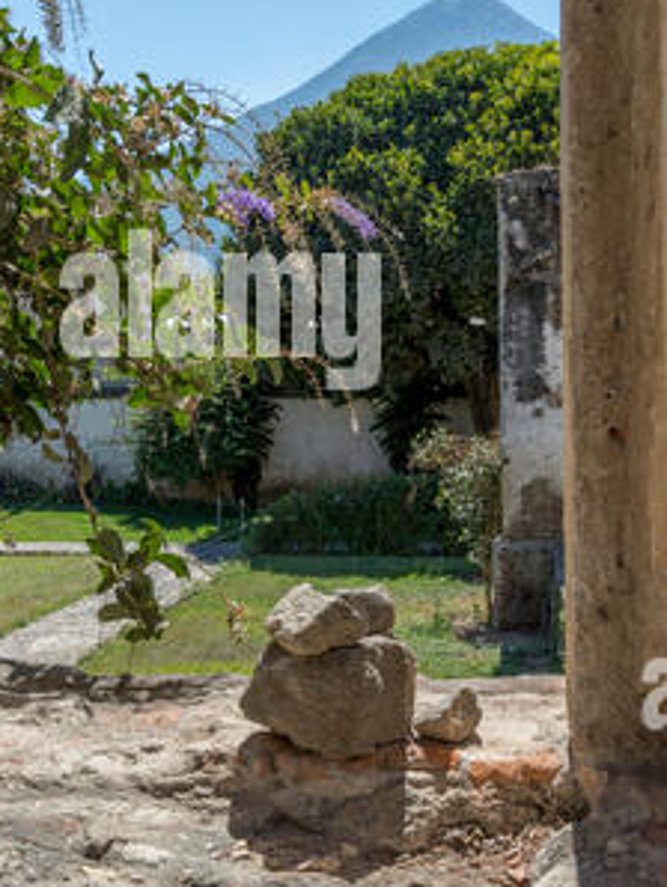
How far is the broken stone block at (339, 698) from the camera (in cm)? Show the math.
Opposite edges: (240, 697), (415, 697)
Physical span ≈ 30.9 cm
Span in pixels = 415 - 240 = 175 px
Focal length ≈ 1170 px
Depth = focal length · physical span / span in pixels = 1170 · 30.9 / 175 = 206.6 cm
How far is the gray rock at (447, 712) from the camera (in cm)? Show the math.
Opposite edges: (414, 715), (482, 715)
Physical span ≈ 12.1 cm
Span in pixels = 482 - 414 = 68 px
Depth = focal length · physical span / span in pixels = 1170 · 12.1 / 68 = 208.2 cm
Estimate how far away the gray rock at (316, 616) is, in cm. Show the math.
Opposite edges: (266, 621), (367, 621)
Physical span ≈ 18.2 cm
Span in pixels = 367 - 266 = 101 px
Depth = focal length · physical span / span in pixels = 1170 · 18.2 / 101 = 210.8 cm
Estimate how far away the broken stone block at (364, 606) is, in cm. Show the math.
Opposite edges: (355, 587), (390, 636)
Physical span ≈ 11.4 cm
Span in pixels = √((390 - 355)² + (636 - 587)²) = 60 px
Depth = focal length · physical span / span in pixels = 1170 · 11.4 / 60 = 222.3 cm
